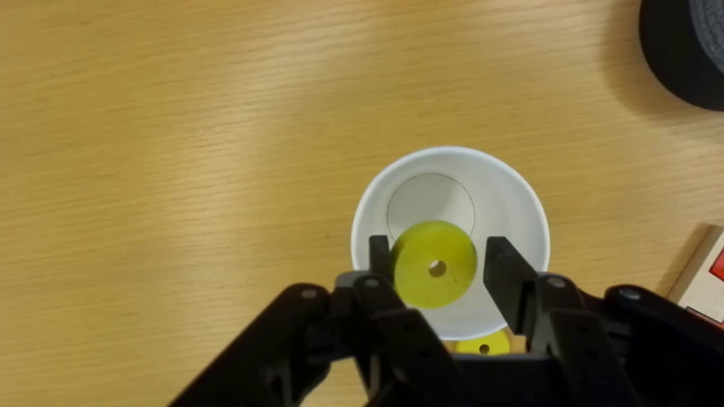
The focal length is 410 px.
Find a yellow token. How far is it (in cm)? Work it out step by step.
Location: (429, 291)
Edge pixels: (432, 308), (435, 220)
Size in the image = sqrt((435 - 432)^2 + (308 - 220)^2) = 88 px
Physical size: about 3.9 cm
Depth = focal length * physical size / size in the image = 410 * 3.9 / 88 = 18.2 cm
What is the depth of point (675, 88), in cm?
26.7
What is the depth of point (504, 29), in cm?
27.8
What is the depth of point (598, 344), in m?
0.09
